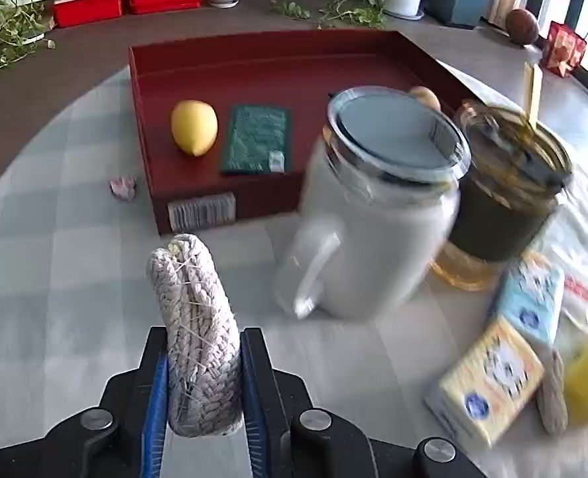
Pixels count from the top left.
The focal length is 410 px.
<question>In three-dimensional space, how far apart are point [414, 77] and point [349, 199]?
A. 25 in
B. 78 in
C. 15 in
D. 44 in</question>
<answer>C</answer>
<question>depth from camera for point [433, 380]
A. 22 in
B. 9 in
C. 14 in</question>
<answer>B</answer>
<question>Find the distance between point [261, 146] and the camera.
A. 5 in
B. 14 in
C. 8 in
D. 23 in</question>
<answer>B</answer>
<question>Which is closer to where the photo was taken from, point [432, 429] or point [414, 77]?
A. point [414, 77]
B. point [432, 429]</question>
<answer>B</answer>
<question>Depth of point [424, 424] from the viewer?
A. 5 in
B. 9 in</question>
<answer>B</answer>
